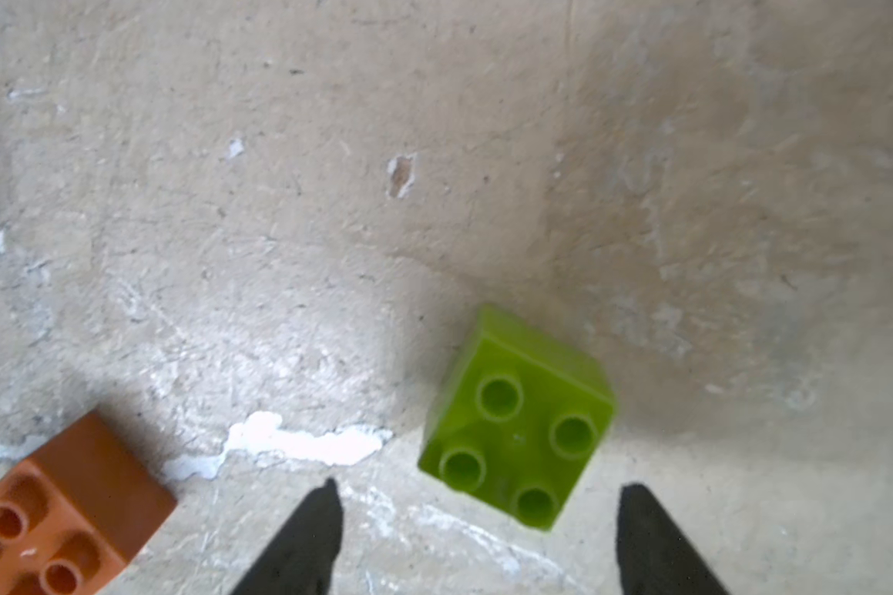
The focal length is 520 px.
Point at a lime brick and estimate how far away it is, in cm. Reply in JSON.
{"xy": [517, 421], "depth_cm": 9.1}
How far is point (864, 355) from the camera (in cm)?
12.2
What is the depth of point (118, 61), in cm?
11.6
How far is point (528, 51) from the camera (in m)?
0.113
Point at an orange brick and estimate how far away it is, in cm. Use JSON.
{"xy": [58, 529], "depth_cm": 11.6}
